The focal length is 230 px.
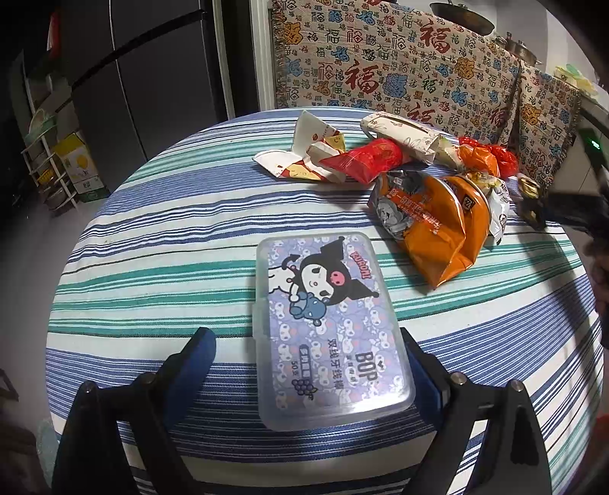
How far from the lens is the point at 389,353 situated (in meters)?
0.08

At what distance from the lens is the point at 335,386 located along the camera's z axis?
0.08 m

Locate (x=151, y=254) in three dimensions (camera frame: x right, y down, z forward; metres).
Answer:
(-0.113, -0.006, 0.151)

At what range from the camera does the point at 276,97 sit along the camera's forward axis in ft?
2.25

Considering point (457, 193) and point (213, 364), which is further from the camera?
point (457, 193)

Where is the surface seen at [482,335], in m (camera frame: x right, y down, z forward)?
(0.118, 0.047, 0.111)

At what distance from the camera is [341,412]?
0.235 feet

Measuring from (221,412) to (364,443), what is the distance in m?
0.07

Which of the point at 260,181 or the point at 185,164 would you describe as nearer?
the point at 260,181

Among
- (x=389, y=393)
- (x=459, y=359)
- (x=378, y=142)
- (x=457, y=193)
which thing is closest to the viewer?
(x=389, y=393)

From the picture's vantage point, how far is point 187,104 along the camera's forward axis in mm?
649

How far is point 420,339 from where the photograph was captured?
0.11 meters

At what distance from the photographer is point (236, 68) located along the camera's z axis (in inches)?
21.53

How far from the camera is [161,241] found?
6.28 inches

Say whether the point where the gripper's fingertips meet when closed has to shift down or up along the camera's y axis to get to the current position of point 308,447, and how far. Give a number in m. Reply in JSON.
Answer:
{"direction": "down", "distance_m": 0.050}

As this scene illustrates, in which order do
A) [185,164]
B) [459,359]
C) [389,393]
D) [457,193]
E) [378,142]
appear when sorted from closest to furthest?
[389,393] < [459,359] < [457,193] < [378,142] < [185,164]

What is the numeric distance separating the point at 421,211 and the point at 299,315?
0.350 ft

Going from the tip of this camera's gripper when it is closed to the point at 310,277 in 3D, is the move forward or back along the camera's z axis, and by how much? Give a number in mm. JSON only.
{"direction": "back", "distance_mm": 29}

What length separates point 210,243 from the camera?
157mm

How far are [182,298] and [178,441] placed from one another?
0.281ft

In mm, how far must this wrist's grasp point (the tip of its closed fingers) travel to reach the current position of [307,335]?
44

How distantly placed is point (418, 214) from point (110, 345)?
220 millimetres

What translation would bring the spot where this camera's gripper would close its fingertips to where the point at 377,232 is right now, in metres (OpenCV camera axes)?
(0.057, -0.057, 0.034)

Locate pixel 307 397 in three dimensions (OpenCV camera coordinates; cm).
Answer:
(0.2, 4.9, 7.4)

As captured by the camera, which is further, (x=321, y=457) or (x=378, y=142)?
(x=378, y=142)

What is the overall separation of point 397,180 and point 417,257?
0.192ft
